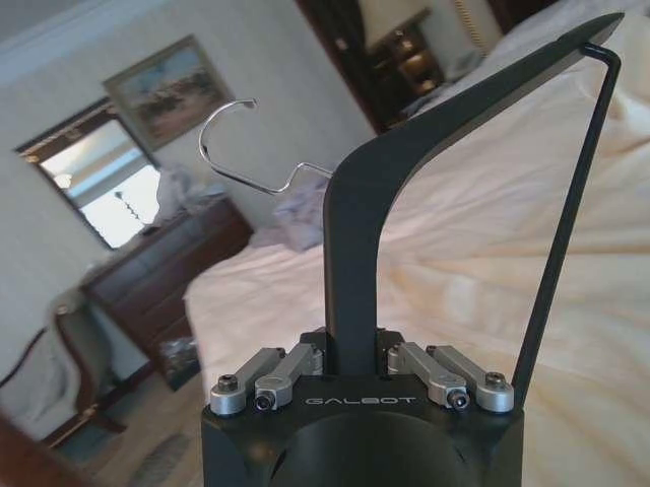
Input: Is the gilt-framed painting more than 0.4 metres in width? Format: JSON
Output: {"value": true}
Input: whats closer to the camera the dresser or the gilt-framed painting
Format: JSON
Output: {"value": "dresser"}
